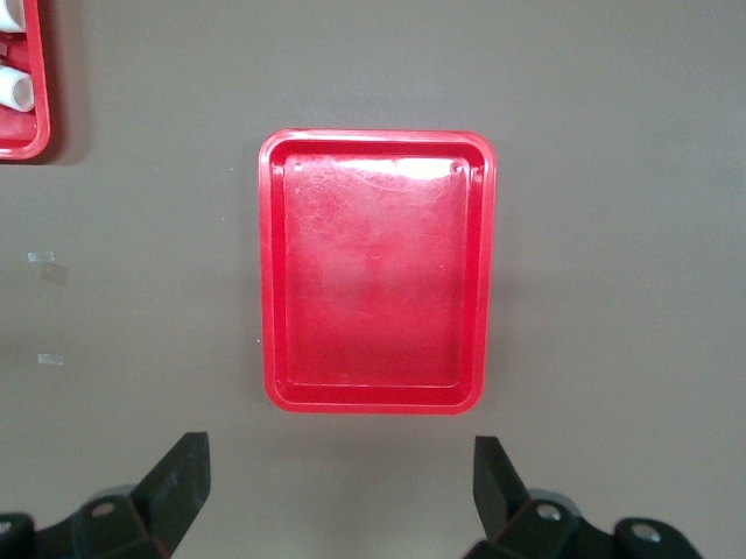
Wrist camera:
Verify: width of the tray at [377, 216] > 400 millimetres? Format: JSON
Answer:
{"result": false}
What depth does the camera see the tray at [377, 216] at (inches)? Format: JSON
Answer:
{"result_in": 21.1}
